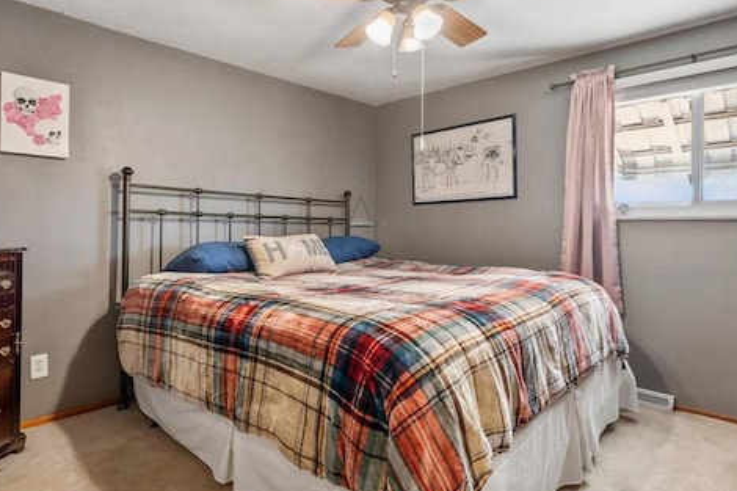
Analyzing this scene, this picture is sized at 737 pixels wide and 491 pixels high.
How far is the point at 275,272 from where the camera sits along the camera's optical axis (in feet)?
8.63

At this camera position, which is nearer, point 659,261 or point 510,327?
point 510,327

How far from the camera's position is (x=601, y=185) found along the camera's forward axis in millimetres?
3013

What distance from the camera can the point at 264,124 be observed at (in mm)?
3428

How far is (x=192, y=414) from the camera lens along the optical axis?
6.41 ft

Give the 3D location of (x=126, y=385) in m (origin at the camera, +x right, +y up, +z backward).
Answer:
(-1.49, -0.85, -2.57)

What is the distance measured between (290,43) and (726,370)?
3.29 metres

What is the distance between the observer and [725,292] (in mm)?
2750

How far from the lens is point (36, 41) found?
7.38 ft

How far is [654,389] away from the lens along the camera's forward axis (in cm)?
298

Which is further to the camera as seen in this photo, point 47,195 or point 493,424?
point 47,195

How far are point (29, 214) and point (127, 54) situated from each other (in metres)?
1.16

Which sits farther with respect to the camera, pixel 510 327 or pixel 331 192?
pixel 331 192

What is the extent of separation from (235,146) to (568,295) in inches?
95.3

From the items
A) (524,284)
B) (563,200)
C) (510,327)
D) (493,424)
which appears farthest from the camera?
(563,200)

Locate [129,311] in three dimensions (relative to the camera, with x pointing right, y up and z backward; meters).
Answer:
(-1.28, -0.35, -2.25)

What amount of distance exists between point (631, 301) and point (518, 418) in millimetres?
1985

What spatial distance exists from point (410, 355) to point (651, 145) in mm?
2670

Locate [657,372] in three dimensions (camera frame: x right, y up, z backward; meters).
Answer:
(1.80, -0.79, -2.97)

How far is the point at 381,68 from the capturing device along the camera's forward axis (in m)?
3.39

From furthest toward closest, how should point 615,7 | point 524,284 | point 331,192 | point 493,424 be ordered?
1. point 331,192
2. point 615,7
3. point 524,284
4. point 493,424

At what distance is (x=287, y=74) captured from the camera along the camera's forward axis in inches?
135

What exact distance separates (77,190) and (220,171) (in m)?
0.97
